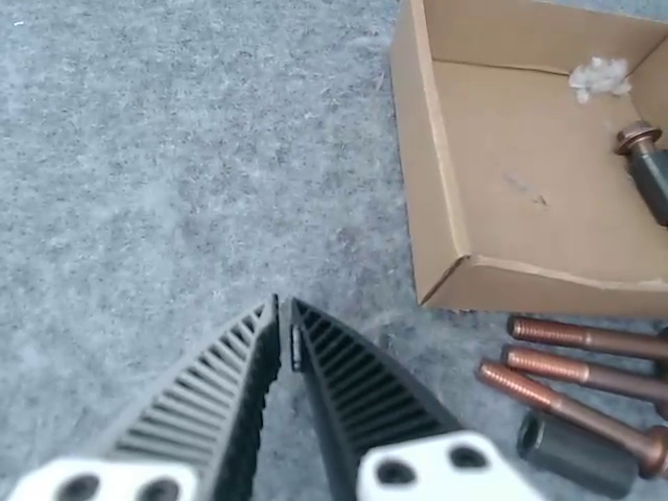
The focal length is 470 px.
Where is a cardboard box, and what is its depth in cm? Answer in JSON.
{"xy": [529, 218], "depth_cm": 22.2}
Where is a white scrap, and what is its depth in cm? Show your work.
Position in the image: (603, 75)
Edges: (569, 84), (627, 72)
Apparent size = √((627 - 569)² + (84 - 72)²) = 59 px
True size ≈ 3.3 cm
Distance from the camera = focal length × true size / apparent size = 470 × 3.3 / 59 = 26.3 cm
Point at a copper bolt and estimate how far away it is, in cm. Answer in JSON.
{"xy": [648, 446], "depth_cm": 16.9}
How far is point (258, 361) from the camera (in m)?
0.107
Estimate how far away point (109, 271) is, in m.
0.186
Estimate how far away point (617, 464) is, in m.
0.159
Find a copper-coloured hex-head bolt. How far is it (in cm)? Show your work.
Position in the image: (639, 138)
Edges: (638, 121), (638, 151)
Apparent size = 151 - 121 = 30 px
True size ≈ 1.6 cm
Distance from the camera = focal length × true size / apparent size = 470 × 1.6 / 30 = 25.1 cm
